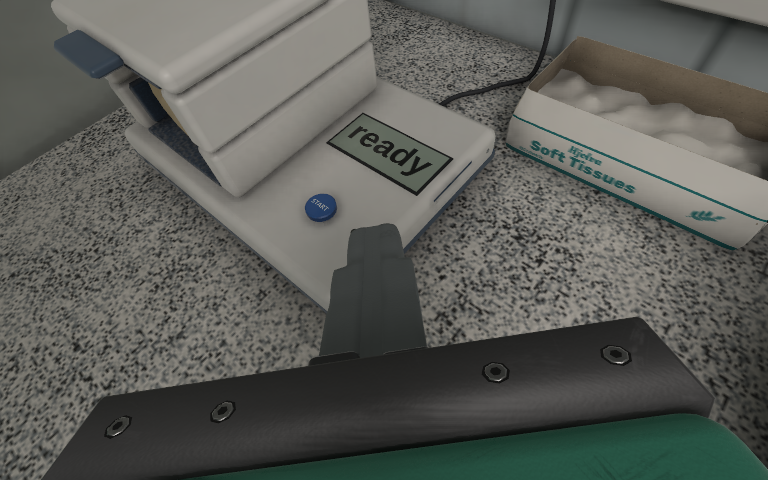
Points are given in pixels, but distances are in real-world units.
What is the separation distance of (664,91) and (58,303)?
63.6 cm

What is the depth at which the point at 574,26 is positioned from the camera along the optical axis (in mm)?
474

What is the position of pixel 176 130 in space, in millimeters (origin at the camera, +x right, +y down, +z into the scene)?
(-221, -117, 416)

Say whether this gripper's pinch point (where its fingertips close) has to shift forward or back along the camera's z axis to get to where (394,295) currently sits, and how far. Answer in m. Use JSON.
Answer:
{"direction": "back", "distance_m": 0.050}

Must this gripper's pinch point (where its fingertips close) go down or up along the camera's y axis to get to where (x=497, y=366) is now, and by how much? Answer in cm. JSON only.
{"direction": "down", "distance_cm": 2.0}

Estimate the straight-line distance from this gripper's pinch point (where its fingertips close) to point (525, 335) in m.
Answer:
0.096

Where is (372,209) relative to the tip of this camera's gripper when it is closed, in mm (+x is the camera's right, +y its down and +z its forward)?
(-7, -29, 177)

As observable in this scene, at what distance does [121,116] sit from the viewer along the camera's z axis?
532 mm

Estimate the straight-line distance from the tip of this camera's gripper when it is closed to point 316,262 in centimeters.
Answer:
16.2

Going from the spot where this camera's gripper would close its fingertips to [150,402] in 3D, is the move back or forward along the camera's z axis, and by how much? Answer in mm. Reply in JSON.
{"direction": "back", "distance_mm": 87}

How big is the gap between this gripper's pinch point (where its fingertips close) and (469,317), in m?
0.195

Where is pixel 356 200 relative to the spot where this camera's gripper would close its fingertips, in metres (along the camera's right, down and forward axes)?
(-0.022, -0.038, 0.184)

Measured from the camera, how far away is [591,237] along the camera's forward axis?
1.194ft

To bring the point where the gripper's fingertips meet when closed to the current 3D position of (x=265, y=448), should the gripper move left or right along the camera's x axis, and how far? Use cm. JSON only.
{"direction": "left", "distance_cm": 1.7}

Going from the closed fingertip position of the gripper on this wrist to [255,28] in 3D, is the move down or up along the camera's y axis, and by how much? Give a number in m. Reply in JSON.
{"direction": "up", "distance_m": 0.158}

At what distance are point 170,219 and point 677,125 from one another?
52.7cm

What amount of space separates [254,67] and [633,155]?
12.90 inches

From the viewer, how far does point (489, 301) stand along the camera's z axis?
0.339 metres

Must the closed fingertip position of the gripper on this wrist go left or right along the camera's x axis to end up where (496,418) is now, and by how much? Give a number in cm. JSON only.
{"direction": "right", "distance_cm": 2.0}

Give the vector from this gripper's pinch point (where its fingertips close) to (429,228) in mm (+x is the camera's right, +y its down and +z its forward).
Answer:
(48, -14, 221)
